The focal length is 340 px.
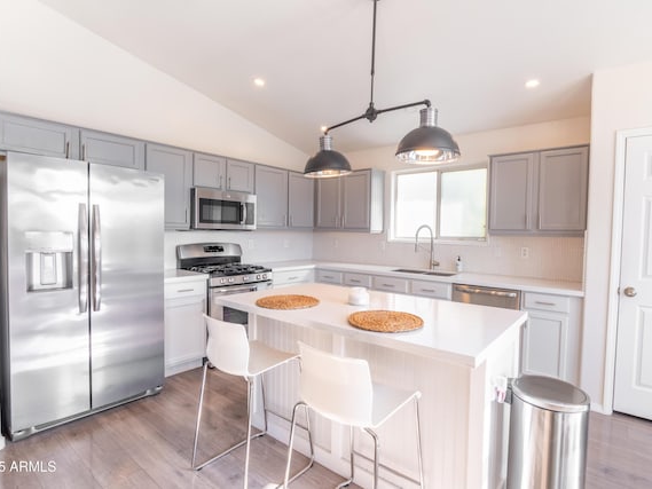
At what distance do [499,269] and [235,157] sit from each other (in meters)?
3.40

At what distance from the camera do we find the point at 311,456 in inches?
81.9

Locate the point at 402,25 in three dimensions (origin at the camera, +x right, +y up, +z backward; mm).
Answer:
(569, 1612, -2509)

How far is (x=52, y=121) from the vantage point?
2.83 m

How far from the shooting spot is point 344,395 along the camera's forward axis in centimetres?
135

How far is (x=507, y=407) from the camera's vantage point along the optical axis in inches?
68.9

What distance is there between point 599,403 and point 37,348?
4046 millimetres

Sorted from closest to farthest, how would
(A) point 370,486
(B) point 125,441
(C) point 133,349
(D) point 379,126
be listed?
(A) point 370,486 < (B) point 125,441 < (C) point 133,349 < (D) point 379,126

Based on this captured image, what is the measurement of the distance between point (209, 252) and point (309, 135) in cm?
196

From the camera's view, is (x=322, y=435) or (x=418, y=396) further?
(x=322, y=435)

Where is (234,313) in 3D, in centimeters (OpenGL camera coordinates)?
(-94, -71, -360)

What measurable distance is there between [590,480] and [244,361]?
2033 millimetres

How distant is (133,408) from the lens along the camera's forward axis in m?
2.68

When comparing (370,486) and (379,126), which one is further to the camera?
(379,126)

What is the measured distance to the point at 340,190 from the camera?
466 cm

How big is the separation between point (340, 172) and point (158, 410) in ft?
7.32

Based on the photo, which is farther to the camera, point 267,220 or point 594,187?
point 267,220

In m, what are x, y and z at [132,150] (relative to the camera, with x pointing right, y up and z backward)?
(-1.79, 0.87, -3.26)

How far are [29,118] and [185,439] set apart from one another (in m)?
2.65

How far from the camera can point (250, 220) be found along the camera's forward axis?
164 inches

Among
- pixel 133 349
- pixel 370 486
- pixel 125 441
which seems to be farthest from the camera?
pixel 133 349

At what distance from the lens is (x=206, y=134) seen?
4147 millimetres

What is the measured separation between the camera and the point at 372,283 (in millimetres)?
4003
